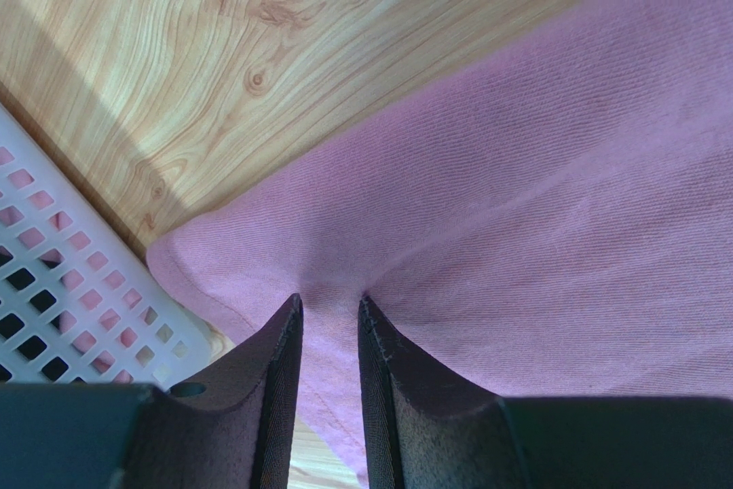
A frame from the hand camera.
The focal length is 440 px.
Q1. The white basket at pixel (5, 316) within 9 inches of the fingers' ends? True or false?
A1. True

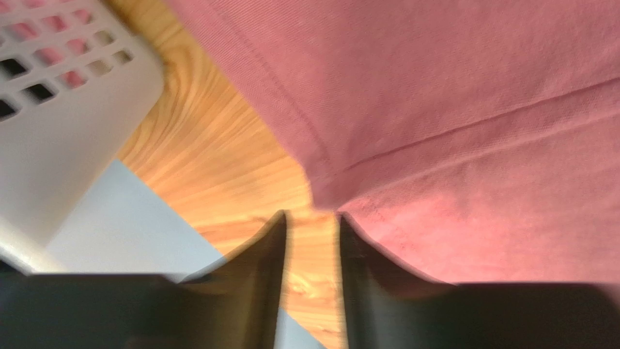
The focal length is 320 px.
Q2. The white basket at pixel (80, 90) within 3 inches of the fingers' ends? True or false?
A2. False

